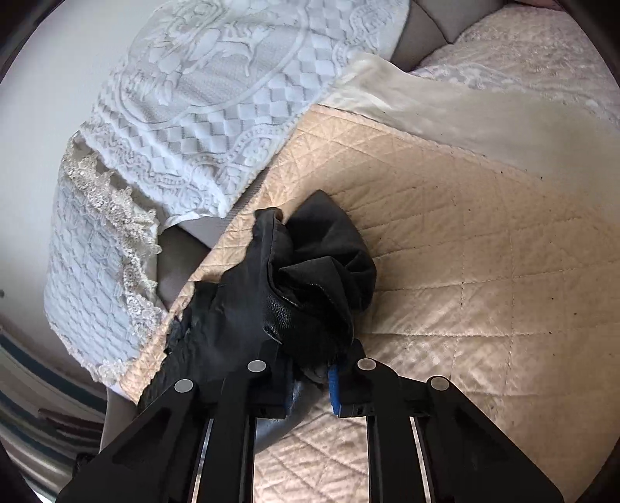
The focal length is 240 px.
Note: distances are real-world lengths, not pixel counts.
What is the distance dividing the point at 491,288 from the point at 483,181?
0.257ft

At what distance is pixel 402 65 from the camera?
281 mm

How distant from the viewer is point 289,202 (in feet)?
1.073

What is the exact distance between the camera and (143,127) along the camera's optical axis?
306 millimetres

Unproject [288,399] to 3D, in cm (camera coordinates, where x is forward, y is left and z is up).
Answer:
(7.1, 0.6, -4.7)

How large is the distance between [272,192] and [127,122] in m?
0.334

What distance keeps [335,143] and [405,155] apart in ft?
0.346

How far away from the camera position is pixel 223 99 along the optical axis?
0.982 feet

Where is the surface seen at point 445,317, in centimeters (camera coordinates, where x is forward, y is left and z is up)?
(11.4, -7.6, -3.2)

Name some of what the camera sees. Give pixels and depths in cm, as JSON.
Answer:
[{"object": "white embossed pillow", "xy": [217, 97], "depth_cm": 29.7}]

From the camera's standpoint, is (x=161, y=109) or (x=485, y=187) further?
(x=161, y=109)

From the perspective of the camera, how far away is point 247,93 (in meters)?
0.299

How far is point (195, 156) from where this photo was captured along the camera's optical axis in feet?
1.087

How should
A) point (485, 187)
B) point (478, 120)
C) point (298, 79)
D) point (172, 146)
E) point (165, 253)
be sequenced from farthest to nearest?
1. point (165, 253)
2. point (172, 146)
3. point (298, 79)
4. point (478, 120)
5. point (485, 187)

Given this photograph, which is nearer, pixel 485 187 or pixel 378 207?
pixel 485 187

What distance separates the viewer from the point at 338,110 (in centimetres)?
25.4

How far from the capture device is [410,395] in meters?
0.067

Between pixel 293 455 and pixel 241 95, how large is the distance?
0.449m
